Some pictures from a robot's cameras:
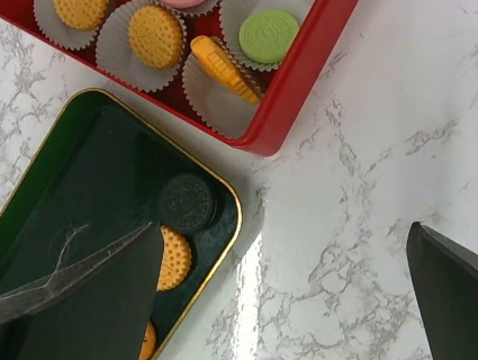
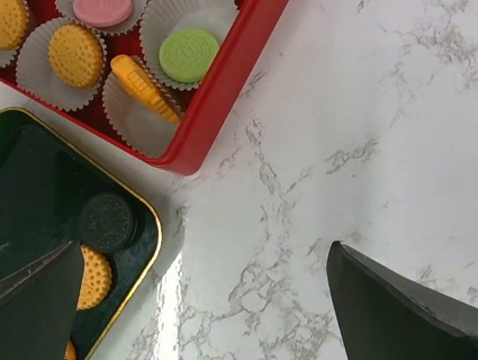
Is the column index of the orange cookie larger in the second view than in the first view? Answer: no
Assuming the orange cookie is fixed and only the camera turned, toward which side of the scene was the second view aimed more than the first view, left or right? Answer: right
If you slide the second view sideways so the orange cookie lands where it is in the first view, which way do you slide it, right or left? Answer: right
